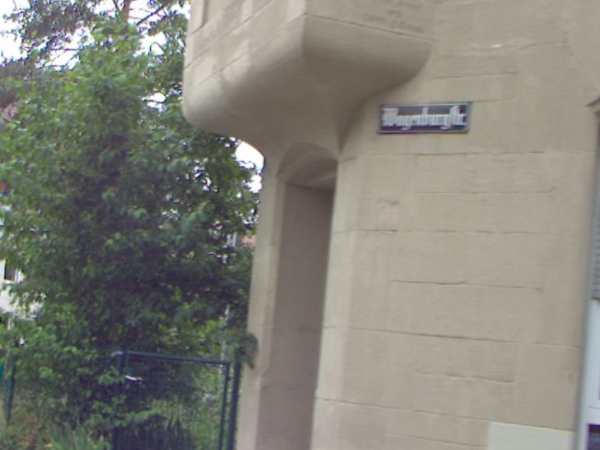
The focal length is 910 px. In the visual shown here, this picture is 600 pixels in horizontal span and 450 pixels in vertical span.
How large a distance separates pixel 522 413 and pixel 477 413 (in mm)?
250

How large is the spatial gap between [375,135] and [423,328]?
1.24 m

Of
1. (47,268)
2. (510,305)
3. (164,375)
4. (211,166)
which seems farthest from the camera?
(47,268)

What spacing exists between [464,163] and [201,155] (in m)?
3.00

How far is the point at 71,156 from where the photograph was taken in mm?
7264

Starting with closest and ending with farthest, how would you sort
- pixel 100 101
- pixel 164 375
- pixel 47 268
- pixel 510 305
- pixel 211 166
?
1. pixel 510 305
2. pixel 100 101
3. pixel 211 166
4. pixel 164 375
5. pixel 47 268

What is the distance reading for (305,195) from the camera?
7309 millimetres

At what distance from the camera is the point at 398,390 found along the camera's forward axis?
19.1 ft

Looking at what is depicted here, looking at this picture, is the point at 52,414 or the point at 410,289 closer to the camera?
the point at 410,289

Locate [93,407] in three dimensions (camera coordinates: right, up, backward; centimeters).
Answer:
(-186, -158, -797)

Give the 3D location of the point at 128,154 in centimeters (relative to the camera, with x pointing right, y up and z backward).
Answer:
(-141, 57, -744)

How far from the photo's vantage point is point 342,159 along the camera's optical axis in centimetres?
634

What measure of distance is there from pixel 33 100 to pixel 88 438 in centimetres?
297

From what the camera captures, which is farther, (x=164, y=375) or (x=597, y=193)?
(x=164, y=375)

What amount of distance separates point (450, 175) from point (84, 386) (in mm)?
3954

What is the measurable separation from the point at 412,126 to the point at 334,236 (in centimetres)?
151

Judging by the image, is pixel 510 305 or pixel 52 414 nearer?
pixel 510 305

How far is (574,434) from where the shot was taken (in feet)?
17.8

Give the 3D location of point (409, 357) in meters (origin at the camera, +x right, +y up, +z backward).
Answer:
(0.66, -0.80, -5.81)

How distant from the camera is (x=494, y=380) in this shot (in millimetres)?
5628

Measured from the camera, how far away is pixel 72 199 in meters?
7.29

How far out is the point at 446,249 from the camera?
5833mm

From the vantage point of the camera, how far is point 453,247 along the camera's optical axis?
5.82m
